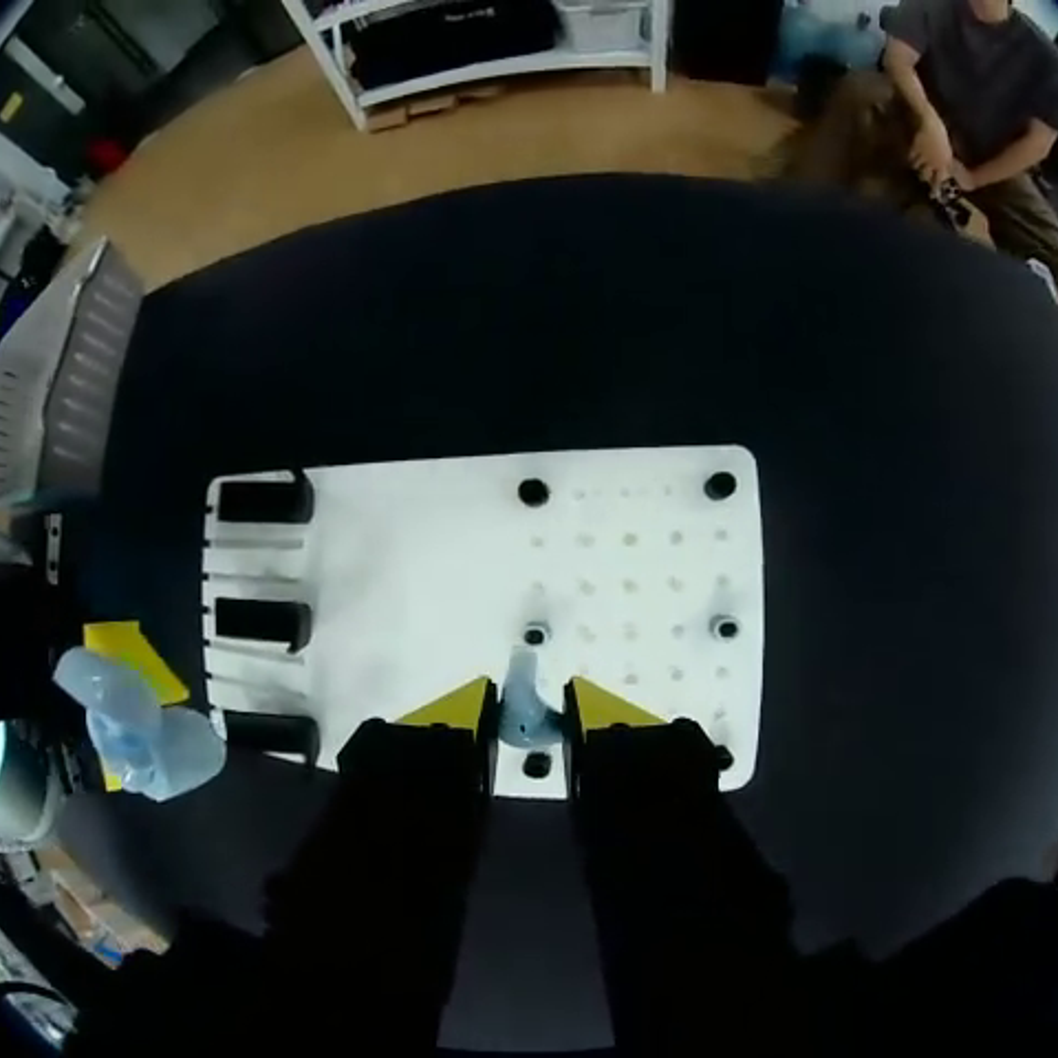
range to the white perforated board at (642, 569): 7.8 in
